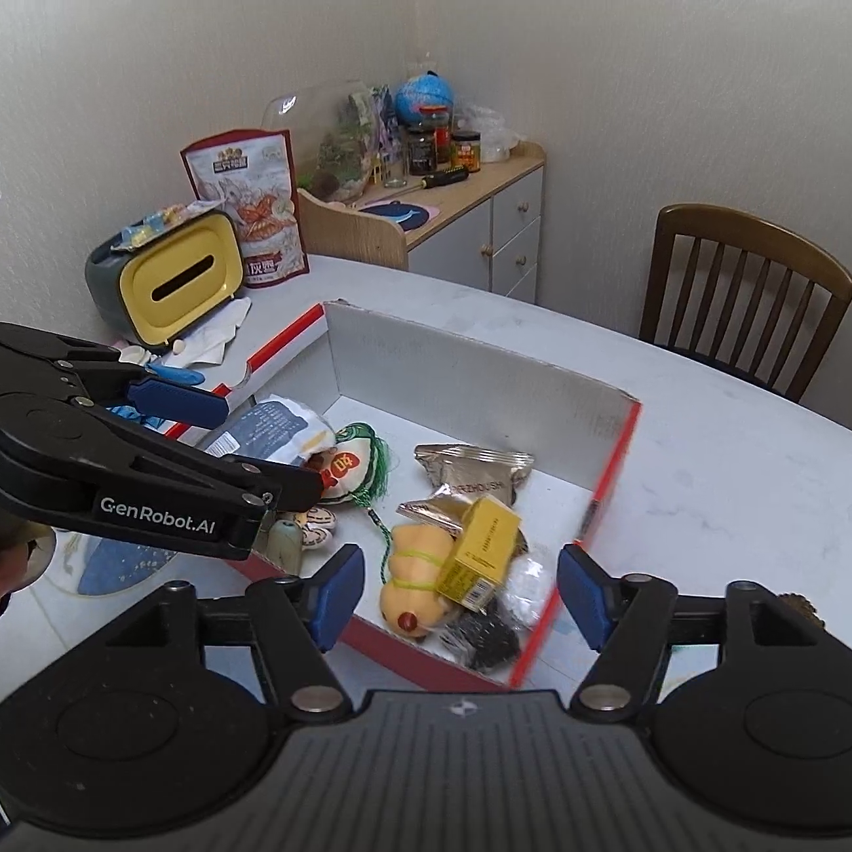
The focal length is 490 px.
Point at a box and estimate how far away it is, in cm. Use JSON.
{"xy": [402, 377], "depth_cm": 41.6}
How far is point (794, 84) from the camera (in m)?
0.613
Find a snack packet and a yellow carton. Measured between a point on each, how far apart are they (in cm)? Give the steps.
Snack packet: at (246, 170), depth ~ 52.4 cm
Yellow carton: at (472, 575), depth ~ 26.9 cm
Offset across the image ~ 51.2 cm
Depth offset = 52.4 - 26.9 = 25.5 cm
Total distance = sqrt(offset across the image**2 + depth offset**2) = sqrt(51.2**2 + 25.5**2) = 57.2 cm
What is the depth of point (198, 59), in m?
0.513
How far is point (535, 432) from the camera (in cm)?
38.0
